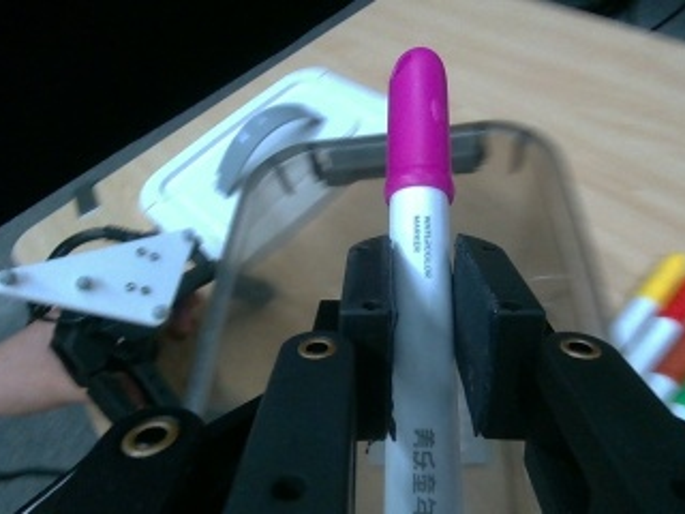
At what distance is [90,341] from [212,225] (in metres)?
0.18

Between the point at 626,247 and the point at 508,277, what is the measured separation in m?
0.29

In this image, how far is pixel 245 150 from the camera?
424mm

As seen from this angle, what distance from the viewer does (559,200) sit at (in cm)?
20.2

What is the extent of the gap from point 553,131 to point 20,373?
1.412ft

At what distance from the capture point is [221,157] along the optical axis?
0.48 meters

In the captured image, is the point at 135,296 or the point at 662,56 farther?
the point at 662,56

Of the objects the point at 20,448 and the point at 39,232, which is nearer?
the point at 39,232

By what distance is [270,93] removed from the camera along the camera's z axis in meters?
0.52

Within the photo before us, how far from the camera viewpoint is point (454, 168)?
10.06 inches

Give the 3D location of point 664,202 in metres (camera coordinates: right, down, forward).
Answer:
(0.243, -0.041, 0.331)

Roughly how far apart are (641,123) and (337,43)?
348 millimetres

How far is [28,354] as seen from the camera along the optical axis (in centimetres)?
28.6

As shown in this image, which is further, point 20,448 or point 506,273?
point 20,448

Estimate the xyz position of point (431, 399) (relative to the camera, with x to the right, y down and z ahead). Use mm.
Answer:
(17, 27, 86)

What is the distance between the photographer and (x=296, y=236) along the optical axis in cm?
39.4

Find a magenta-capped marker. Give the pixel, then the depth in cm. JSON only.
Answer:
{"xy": [418, 161], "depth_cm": 11.5}

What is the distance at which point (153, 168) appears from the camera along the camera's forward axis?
0.50 m
